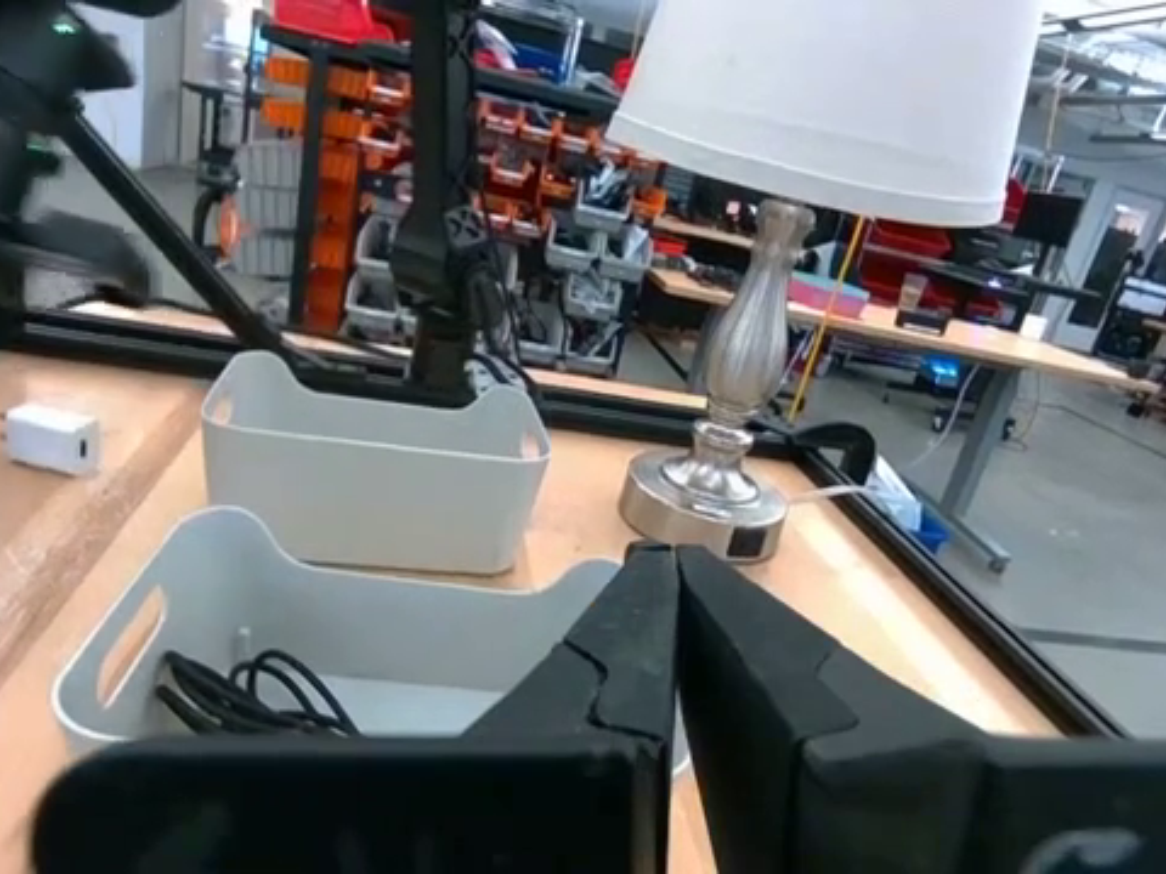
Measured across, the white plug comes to 3.9 cm.
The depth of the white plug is 46.8 cm.
